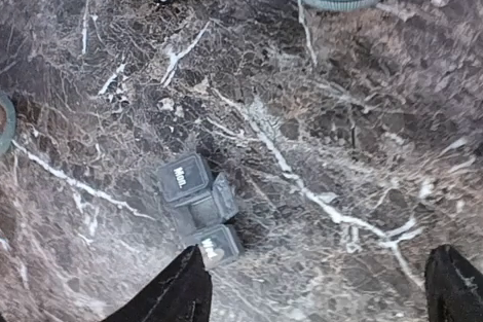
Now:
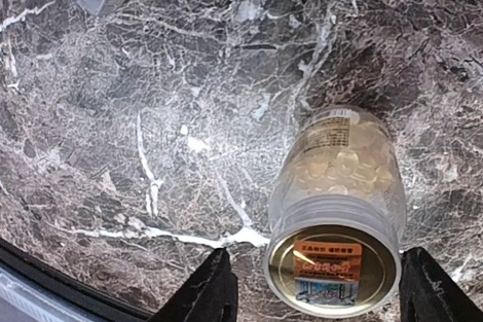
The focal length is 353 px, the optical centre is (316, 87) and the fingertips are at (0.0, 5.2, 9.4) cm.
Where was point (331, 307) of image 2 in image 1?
out of view
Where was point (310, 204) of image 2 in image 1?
out of view
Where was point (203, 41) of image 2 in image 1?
[260, 316]
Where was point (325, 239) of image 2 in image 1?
out of view
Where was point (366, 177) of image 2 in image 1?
out of view
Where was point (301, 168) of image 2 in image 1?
out of view
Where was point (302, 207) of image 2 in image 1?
out of view
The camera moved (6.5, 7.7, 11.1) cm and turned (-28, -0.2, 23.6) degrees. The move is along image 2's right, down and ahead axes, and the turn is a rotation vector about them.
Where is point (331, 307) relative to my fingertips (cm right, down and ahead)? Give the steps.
Same point in image 1: out of view, so can't triangulate
Depth by eye ≈ 9.1 cm
Right of the camera ≈ 0.4 cm
Down from the camera ≈ 6.5 cm
Offset = (right, down, depth) − fingertips = (0.4, 6.5, 9.1) − (0.0, 5.2, 9.4) = (0.4, 1.3, -0.3) cm
Would the fingertips close on that exact spot? maybe
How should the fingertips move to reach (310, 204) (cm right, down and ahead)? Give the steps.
Same point in image 1: out of view, so can't triangulate
Depth by eye ≈ 9.6 cm
Right of the camera = (x − centre x) × depth / focal length = (310 − 316) × 9.6 / 353 = -0.2 cm
Down from the camera = (y − centre y) × depth / focal length = (204 − 87) × 9.6 / 353 = 3.2 cm
Offset = (right, down, depth) − fingertips = (-0.2, 3.2, 9.6) − (0.0, 5.2, 9.4) = (-0.2, -2.0, 0.2) cm
Would the fingertips close on that exact spot? maybe
